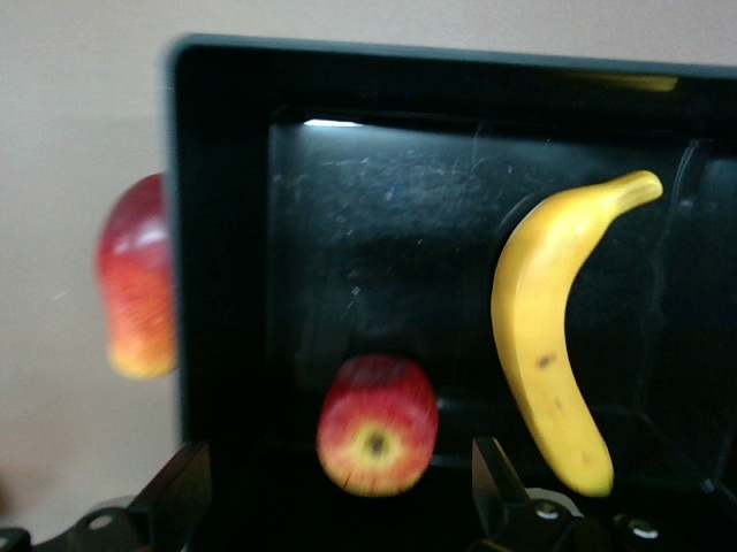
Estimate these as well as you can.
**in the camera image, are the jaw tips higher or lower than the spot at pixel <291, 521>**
higher

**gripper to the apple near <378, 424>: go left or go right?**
right

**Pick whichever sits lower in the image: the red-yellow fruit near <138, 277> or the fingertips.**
the fingertips

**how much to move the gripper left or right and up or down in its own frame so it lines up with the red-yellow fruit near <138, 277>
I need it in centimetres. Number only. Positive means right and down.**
-10.6, -5.9

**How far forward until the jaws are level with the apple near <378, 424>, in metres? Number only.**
0.058

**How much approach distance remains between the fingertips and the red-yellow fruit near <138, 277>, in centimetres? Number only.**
6.2

